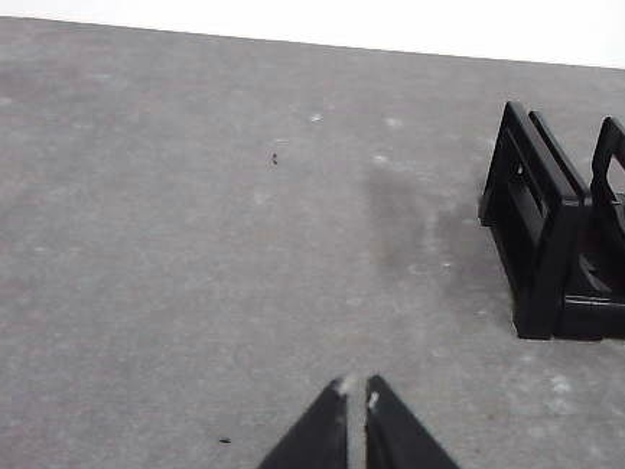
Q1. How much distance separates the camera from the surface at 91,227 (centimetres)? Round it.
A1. Somewhere near 38 centimetres.

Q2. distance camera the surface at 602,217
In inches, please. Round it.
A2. That's 15 inches.

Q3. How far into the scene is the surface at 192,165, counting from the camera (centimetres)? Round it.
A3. Looks like 45 centimetres.

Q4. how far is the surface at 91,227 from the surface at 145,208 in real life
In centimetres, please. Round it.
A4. About 3 centimetres, straight-line.

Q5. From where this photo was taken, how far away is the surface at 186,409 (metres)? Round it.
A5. 0.27 metres, roughly.

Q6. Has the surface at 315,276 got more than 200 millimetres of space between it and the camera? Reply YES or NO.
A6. YES

